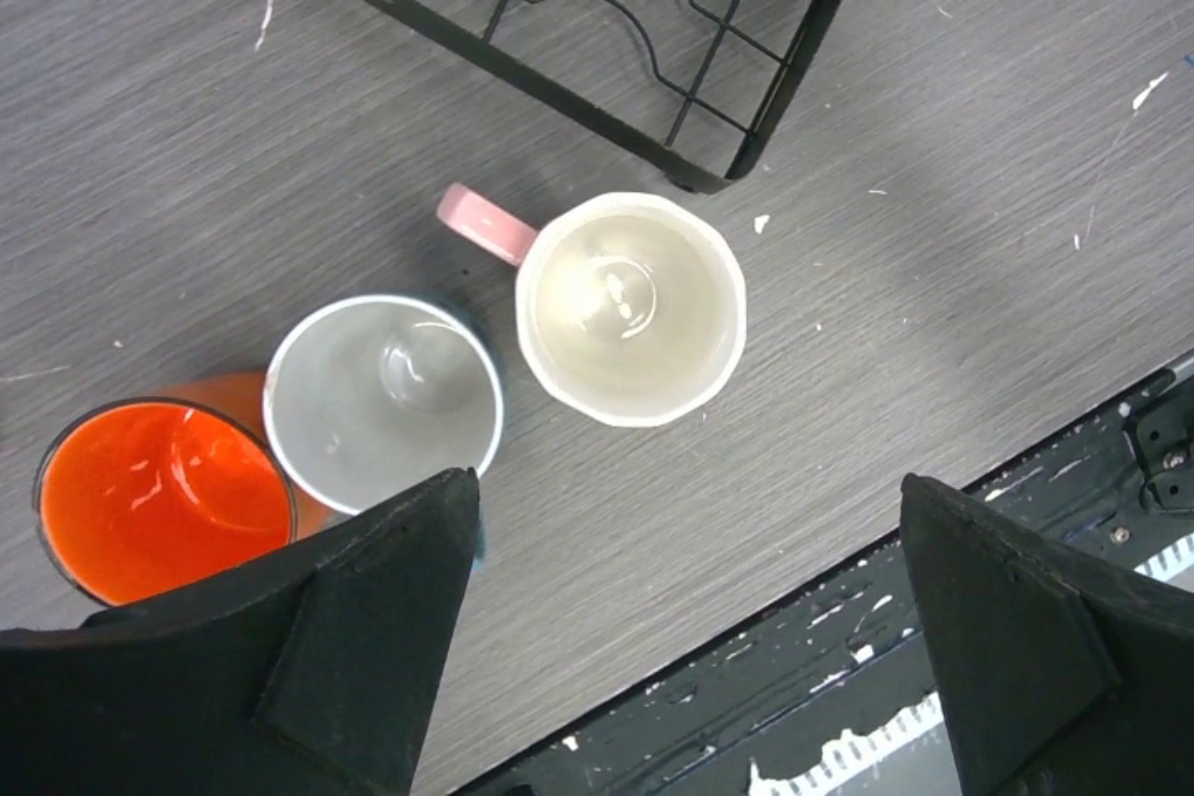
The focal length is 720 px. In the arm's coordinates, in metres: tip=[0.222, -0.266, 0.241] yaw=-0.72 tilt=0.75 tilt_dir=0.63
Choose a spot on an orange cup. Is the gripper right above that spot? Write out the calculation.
Orange cup: at (169, 501)
Going straight down, the gripper lands at: (628, 404)
Gap right in the image ~ -0.202 m
Gap up in the image ~ -0.053 m
Image right, in the arm's axes = (cos(yaw), sin(yaw)) = (cos(-0.72), sin(-0.72)) = (0.752, -0.659)
Image up, in the arm's axes = (-sin(yaw), cos(yaw)) = (0.659, 0.752)
Move = gap right * image right + gap up * image up = -0.202 * (0.752, -0.659) + (-0.053) * (0.659, 0.752) = (-0.187, 0.093) m
Goal = tip + move = (0.222, -0.266) + (-0.187, 0.093) = (0.035, -0.173) m
Length of the move = sqrt((-0.187)**2 + 0.093**2) = 0.209 m
Lined up (within 0.02 m)? 0.209 >= 0.02, so no
